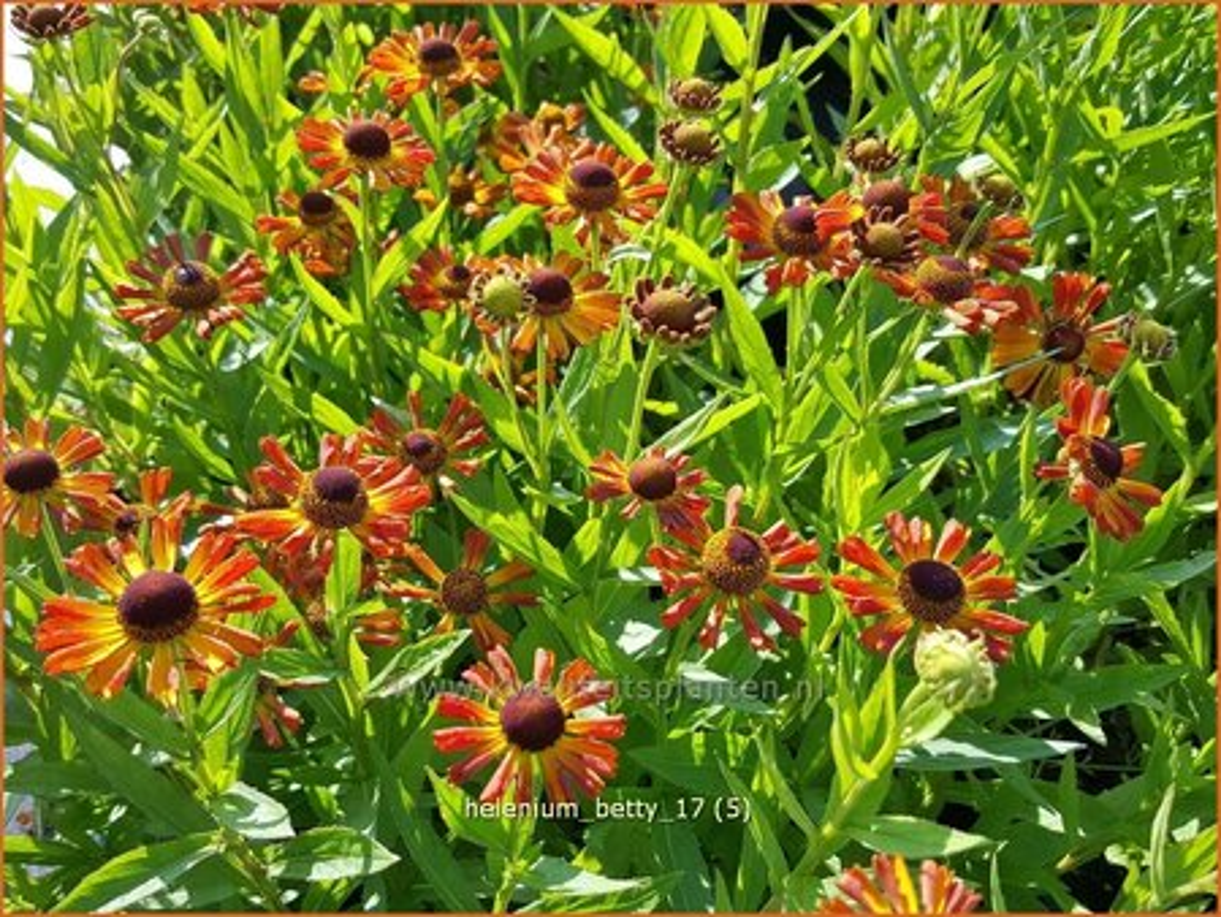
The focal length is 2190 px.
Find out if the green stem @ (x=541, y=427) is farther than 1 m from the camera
No.
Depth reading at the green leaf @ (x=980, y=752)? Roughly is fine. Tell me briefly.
Approximately 0.60 m.
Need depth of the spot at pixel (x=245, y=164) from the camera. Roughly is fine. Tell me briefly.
Depth: 0.78 m.
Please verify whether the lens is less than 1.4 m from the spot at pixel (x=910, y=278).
Yes.
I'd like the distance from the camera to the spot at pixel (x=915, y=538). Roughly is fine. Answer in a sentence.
The camera is 0.59 m from the spot at pixel (x=915, y=538).
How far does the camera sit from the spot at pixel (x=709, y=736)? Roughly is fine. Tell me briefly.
0.64 m.
